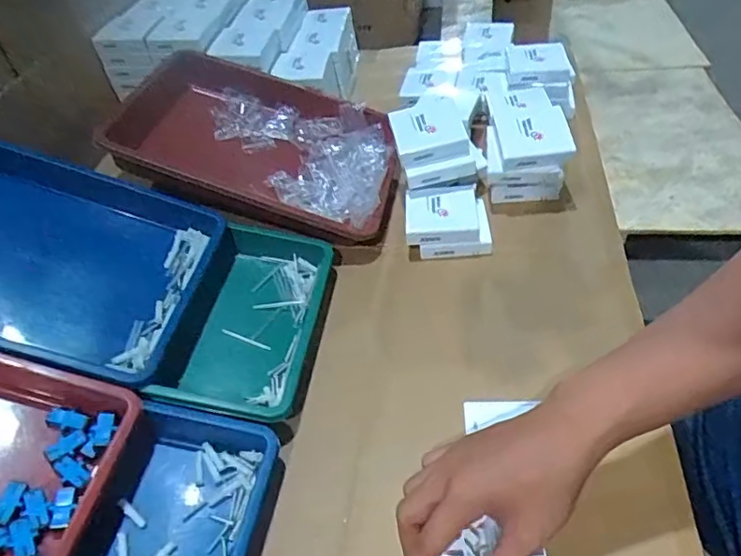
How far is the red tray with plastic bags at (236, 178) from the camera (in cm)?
72.0
